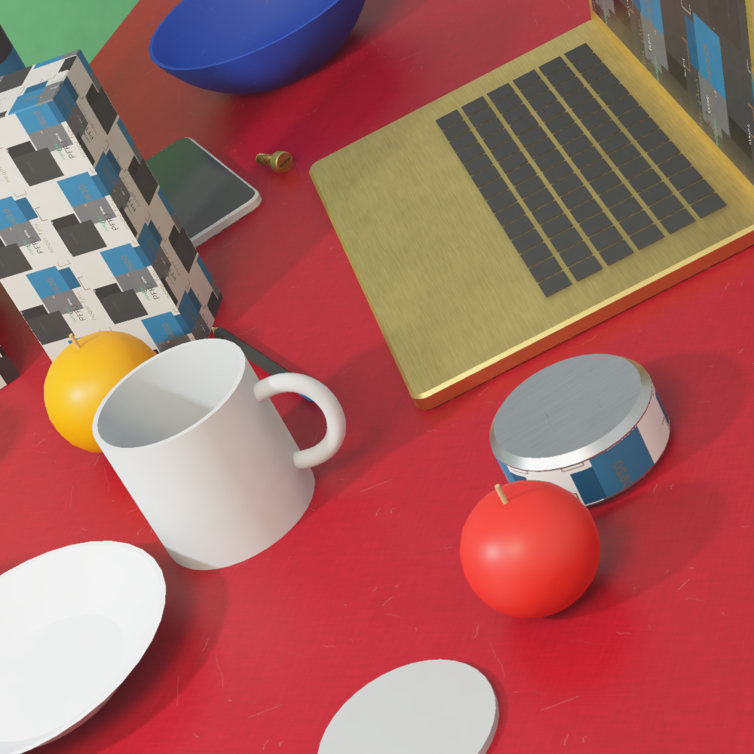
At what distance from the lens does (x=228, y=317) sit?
130.2 cm

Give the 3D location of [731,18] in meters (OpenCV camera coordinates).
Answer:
(0.185, -0.188, 1.084)

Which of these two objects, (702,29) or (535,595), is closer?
(535,595)

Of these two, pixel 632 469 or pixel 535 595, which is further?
pixel 632 469

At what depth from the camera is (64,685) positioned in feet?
3.487

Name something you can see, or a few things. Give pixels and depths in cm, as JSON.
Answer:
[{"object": "box", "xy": [90, 219], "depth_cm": 123.0}, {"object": "bolt", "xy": [277, 160], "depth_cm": 142.0}]

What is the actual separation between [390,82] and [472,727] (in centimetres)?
67.0

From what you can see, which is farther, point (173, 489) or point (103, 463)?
point (103, 463)

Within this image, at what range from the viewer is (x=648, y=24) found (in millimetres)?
1247

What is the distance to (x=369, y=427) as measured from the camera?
1138mm

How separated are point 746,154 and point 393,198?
26.5cm

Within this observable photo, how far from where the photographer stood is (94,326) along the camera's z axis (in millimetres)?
1280

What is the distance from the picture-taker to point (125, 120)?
162.3 centimetres

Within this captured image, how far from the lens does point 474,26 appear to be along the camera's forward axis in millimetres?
1485

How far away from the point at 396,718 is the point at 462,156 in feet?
1.570

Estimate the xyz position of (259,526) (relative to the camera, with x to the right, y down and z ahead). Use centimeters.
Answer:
(-6.1, 7.8, 108.2)

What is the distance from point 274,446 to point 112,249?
22.2 centimetres

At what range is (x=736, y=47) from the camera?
3.572 feet
